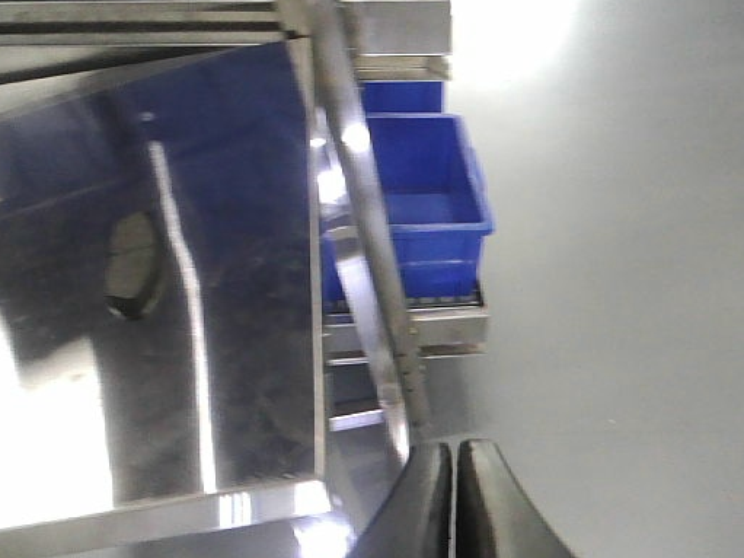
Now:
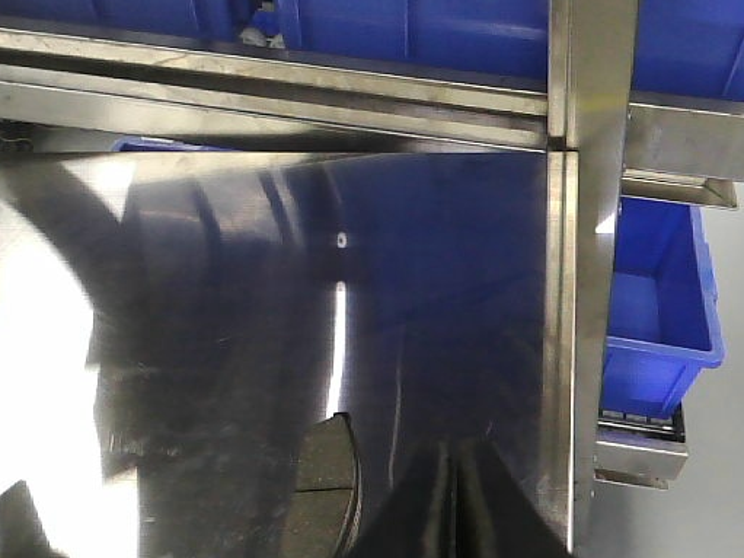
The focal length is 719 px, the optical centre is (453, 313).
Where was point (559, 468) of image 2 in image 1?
[303, 212]
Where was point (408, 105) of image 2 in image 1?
[168, 25]
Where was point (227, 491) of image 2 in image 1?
[63, 274]
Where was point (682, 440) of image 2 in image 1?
[481, 305]
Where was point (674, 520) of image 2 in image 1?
[497, 383]
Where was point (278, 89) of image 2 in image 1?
[56, 27]
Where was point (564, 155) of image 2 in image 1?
[298, 40]
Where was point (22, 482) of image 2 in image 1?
out of view
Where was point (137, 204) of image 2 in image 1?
out of view
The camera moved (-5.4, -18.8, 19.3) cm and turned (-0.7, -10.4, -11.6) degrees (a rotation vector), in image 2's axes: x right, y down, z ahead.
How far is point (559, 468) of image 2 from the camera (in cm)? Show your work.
Match in image 1: (303, 212)
Lens distortion: small
Without the rotation = (303, 212) rotated by (0.7, 10.4, 11.6) degrees = (458, 190)
Shift in y = 190 - 468 = -278 px
Pixels from centre = 190 - 313 = -123 px
Depth = (focal length * move down - pixels from centre * move ahead) / shift = (719 * (-18.8) - (-123) * 19.3) / (-278) = (-13517.2 - (-2373.9)) / (-278) = -11143.3 / (-278) = 40.1 cm
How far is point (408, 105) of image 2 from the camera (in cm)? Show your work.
Match in image 1: (168, 25)
Lens distortion: small
Without the rotation = (168, 25) rotated by (0.7, 10.4, 11.6) degrees = (369, -8)
Shift in y = -8 - 105 = -113 px
Pixels from centre = -8 - 313 = -321 px
Depth = (focal length * move down - pixels from centre * move ahead) / shift = (719 * (-18.8) - (-321) * 19.3) / (-113) = (-13517.2 - (-6195.3)) / (-113) = -7321.9 / (-113) = 64.8 cm
